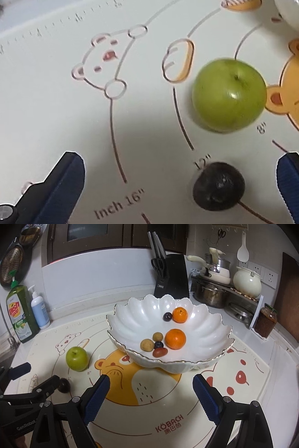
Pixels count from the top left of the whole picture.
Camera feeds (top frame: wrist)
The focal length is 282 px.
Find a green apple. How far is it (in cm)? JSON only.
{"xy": [229, 94], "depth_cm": 16.5}
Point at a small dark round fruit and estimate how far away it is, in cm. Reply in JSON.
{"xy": [218, 186], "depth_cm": 14.4}
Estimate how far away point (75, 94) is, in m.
0.224
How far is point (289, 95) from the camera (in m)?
0.213
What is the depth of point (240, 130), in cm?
19.3
